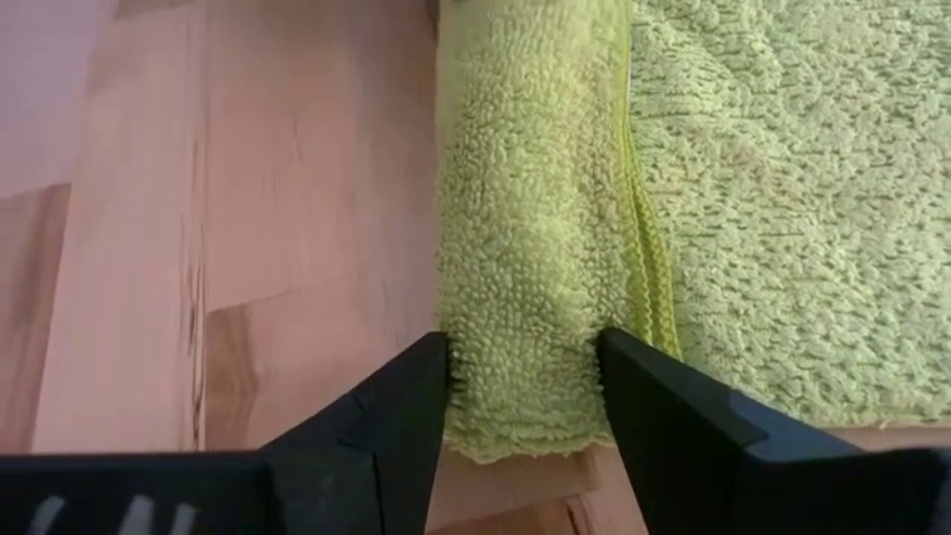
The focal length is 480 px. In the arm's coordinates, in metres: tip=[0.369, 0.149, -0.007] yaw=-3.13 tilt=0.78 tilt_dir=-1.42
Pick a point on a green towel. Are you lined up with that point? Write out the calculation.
Green towel: pixel (553, 262)
Going straight down, the gripper lands at: (525, 351)
Offset right in the image ~ 0.007 m
Offset up in the image ~ 0.018 m
Image right, in the arm's axes = (cos(yaw), sin(yaw)) = (cos(-3.13), sin(-3.13)) = (-1.000, -0.012)
Image up, in the arm's axes = (-sin(yaw), cos(yaw)) = (0.012, -1.000)
Move = offset right * image right + offset up * image up = 0.007 * (-1.000, -0.012) + 0.018 * (0.012, -1.000) = (-0.007, -0.018) m
Goal = tip + move = (0.369, 0.149) + (-0.007, -0.018) = (0.362, 0.131) m
Distance to move = sqrt((-0.007)**2 + (-0.018)**2) = 0.019 m
Lined up (within 0.02 m)? 0.019 < 0.02, so yes
